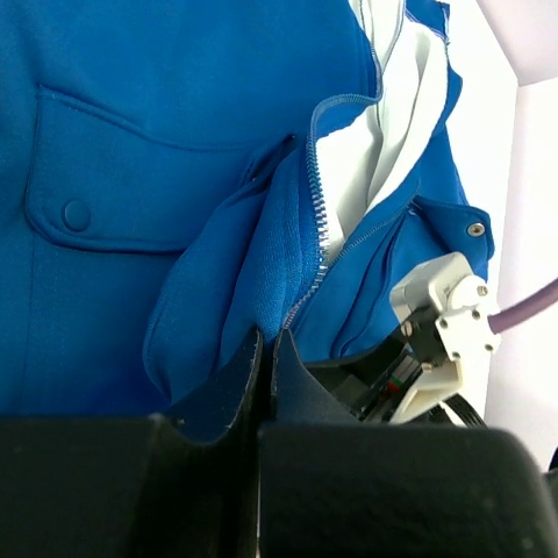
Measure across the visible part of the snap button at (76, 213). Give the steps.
Actual size ~ 1.4 cm
Edge pixels: (76, 200), (76, 230)
Size in pixels = 230 - 200 = 30 px
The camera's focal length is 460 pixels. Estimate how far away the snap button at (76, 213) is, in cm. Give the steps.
Depth = focal length * actual size / size in pixels = 460 * 1.4 / 30 = 21.5 cm
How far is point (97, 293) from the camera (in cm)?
21.8
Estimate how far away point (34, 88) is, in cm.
19.6
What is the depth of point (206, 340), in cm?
15.8
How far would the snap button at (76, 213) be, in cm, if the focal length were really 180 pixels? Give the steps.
Depth = focal length * actual size / size in pixels = 180 * 1.4 / 30 = 8.4 cm
